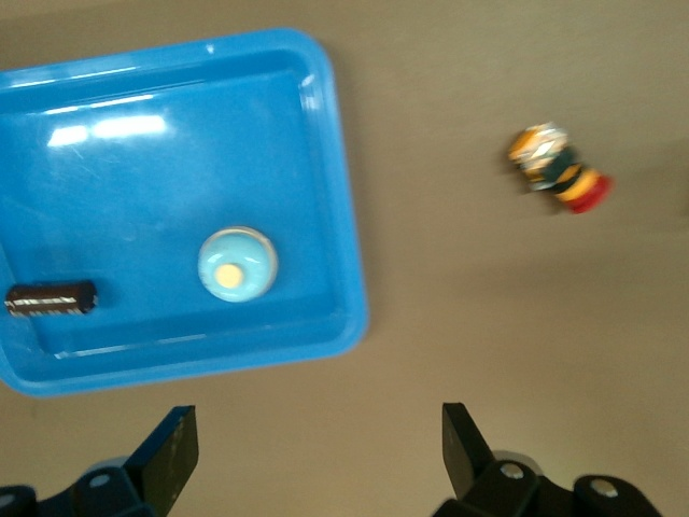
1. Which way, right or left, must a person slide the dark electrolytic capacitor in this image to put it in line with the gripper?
right
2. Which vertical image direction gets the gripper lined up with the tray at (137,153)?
up
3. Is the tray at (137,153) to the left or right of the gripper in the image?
left
